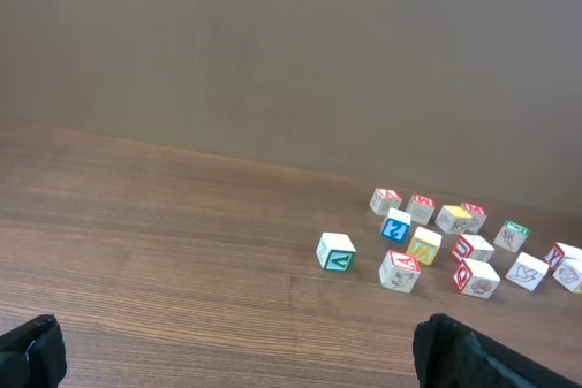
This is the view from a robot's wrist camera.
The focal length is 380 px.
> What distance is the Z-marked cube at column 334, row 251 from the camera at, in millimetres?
393
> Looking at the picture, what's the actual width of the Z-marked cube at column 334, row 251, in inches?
1.5
